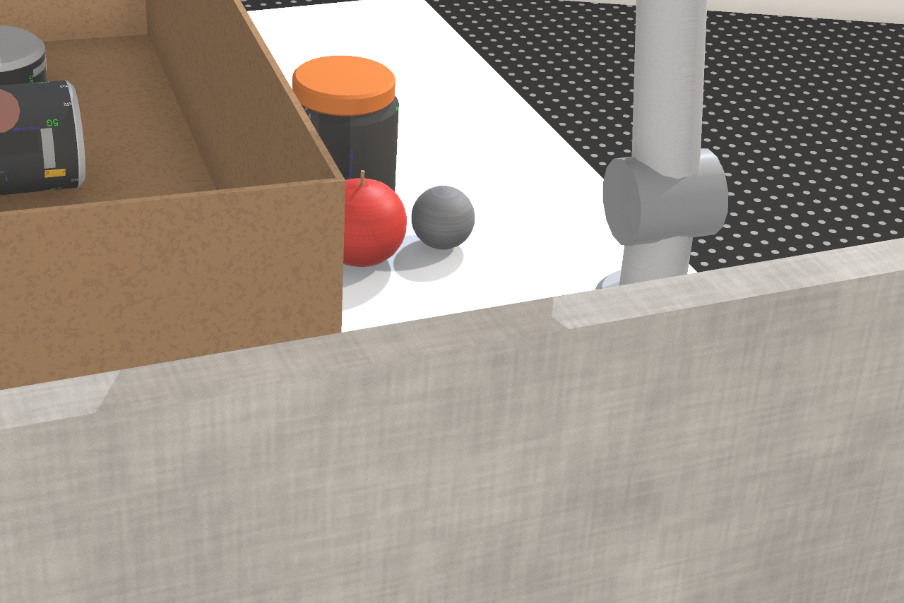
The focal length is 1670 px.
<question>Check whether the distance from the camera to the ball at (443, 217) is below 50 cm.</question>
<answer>nope</answer>
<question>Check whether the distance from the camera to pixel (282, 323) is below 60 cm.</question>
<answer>nope</answer>
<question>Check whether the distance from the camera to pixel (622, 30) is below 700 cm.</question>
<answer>yep</answer>
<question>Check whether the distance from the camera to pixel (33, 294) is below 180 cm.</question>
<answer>yep</answer>
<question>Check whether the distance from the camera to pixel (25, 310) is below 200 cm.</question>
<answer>yep</answer>
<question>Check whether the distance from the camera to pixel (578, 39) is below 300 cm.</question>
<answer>nope</answer>
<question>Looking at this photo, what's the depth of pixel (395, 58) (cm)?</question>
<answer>139.7 cm</answer>
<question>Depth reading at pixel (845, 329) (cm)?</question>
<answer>59.9 cm</answer>
